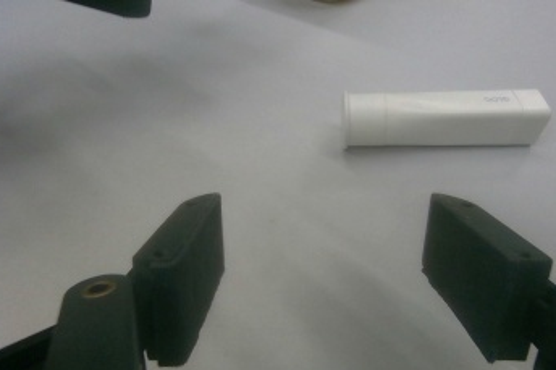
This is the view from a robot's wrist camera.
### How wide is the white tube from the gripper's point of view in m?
0.023

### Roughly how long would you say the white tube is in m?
0.089

